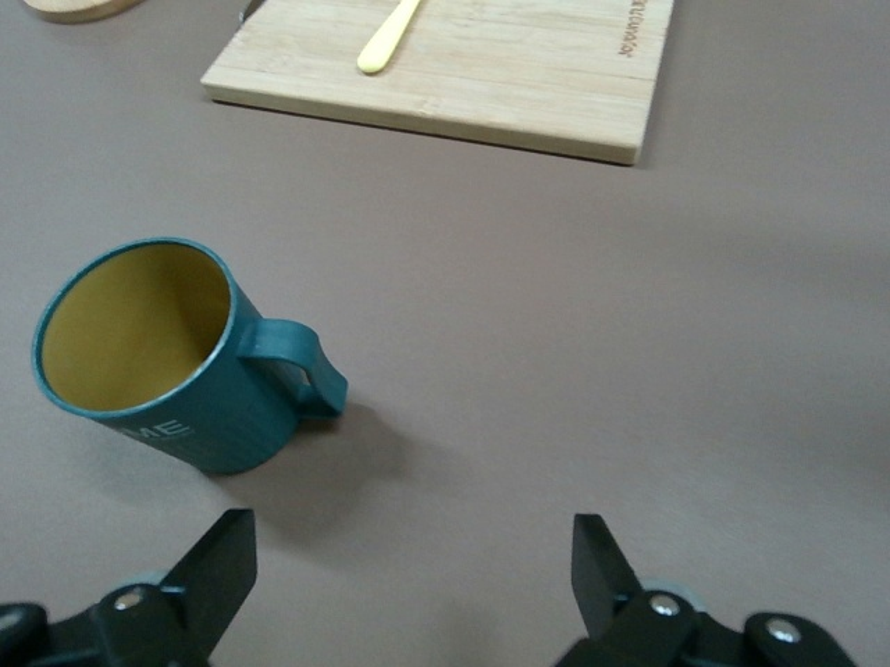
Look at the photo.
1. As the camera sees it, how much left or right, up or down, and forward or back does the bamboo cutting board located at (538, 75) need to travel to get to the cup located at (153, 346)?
21.2 centimeters left / 18.9 centimeters down / 10.7 centimeters back.
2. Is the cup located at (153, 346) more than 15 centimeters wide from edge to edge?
No.
